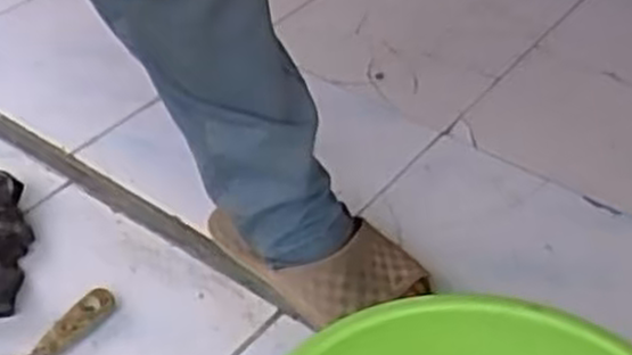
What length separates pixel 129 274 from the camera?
35.00 inches

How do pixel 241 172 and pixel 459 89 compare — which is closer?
pixel 241 172

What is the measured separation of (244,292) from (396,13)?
0.570m

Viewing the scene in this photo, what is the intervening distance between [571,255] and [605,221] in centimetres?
7.2

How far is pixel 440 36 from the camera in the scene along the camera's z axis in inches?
47.97

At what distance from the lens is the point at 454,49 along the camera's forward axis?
1194 millimetres

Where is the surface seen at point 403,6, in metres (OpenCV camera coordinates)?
(0.129, -0.252, 1.287)

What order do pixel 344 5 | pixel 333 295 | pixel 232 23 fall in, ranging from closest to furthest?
1. pixel 232 23
2. pixel 333 295
3. pixel 344 5

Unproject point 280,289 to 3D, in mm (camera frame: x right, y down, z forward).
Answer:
(-33, 104, 819)

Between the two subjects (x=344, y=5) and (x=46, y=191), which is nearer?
(x=46, y=191)

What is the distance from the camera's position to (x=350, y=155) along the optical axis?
98.4cm

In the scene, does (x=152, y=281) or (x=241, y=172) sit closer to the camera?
(x=241, y=172)

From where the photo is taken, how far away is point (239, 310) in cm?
85.6

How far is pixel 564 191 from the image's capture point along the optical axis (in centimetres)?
97.3

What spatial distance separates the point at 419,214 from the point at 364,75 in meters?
0.262

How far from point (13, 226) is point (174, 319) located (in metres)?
0.200

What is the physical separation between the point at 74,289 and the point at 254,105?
0.292 metres

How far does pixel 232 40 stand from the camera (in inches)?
28.04

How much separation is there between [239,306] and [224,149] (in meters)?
0.175

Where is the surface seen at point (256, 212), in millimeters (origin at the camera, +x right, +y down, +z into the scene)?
(-53, 31, 784)

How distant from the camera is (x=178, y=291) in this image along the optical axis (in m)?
0.872

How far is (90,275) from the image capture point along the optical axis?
0.887 metres

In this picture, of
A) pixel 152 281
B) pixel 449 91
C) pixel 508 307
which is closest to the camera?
pixel 508 307
